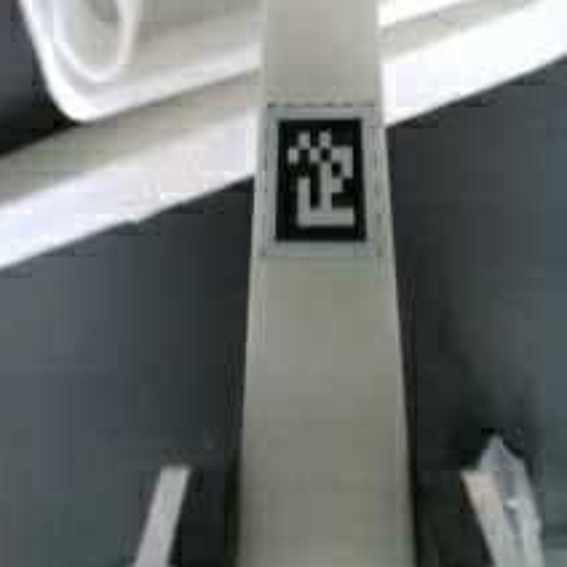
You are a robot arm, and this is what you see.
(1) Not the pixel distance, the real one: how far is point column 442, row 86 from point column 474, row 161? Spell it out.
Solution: seven centimetres
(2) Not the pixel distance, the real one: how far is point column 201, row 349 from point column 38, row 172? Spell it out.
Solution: thirteen centimetres
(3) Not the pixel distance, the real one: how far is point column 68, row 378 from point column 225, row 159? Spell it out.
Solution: eighteen centimetres
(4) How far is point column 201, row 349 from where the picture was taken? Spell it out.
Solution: thirty-one centimetres
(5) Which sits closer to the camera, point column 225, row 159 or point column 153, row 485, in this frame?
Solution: point column 225, row 159
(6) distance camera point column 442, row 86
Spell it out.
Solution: twenty centimetres
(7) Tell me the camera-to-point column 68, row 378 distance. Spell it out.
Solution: thirty-one centimetres
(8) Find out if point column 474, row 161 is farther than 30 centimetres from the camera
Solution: no
